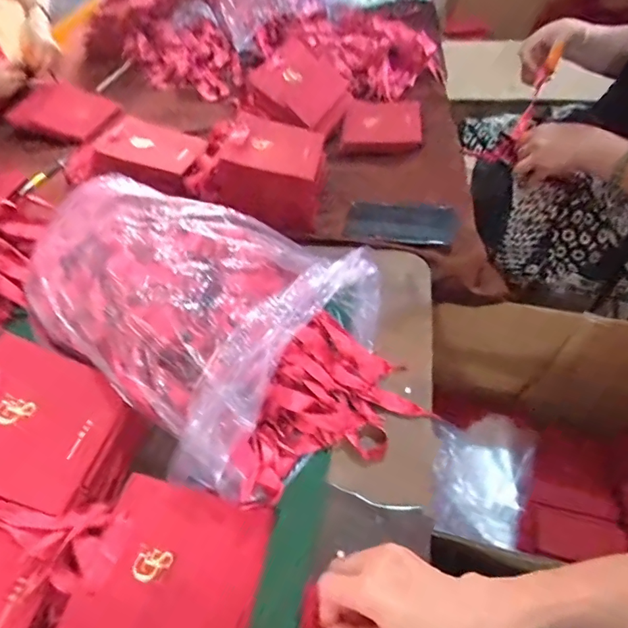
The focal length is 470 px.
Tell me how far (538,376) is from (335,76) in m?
0.669

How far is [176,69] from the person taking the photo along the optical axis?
102.0cm

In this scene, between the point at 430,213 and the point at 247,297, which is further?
the point at 430,213

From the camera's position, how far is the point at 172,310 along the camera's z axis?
1.494 ft

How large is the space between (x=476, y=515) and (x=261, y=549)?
1.468 ft

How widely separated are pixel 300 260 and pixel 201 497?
269mm

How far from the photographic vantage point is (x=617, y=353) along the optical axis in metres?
0.828

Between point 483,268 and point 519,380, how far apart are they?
31.6cm

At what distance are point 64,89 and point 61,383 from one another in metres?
0.844

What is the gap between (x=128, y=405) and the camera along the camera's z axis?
19.33 inches

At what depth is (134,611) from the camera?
0.394 metres

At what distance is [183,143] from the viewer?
2.496 feet

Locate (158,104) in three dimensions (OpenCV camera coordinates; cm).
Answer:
(-34.1, -46.0, 102.8)

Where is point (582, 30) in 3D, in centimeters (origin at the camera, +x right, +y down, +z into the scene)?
(47.4, -50.1, 82.9)

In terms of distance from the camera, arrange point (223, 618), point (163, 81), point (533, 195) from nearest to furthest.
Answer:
point (223, 618) < point (533, 195) < point (163, 81)

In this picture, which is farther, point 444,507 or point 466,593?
point 444,507

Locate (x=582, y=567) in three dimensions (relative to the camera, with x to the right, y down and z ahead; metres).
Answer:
(0.222, 0.210, 0.388)

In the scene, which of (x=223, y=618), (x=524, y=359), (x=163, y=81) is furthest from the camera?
(x=163, y=81)

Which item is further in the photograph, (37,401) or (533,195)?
(533,195)

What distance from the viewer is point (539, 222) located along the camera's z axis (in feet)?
2.671

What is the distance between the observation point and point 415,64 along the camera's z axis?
100.9 cm

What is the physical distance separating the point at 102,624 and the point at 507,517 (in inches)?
24.21

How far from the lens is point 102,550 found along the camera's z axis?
410mm
